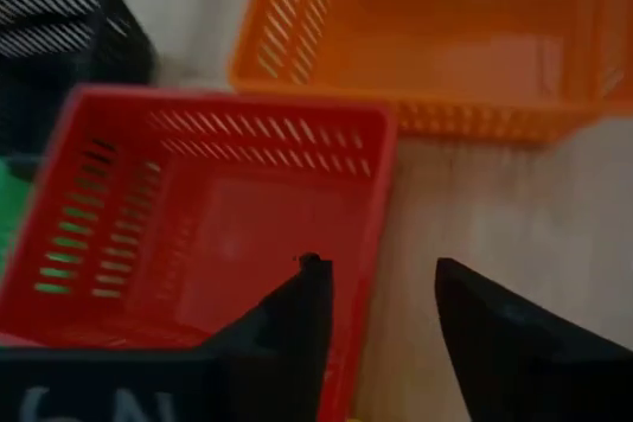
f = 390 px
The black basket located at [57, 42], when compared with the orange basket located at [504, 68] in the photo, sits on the left.
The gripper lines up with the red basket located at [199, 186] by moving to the left.
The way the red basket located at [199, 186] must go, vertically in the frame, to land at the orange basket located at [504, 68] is up.
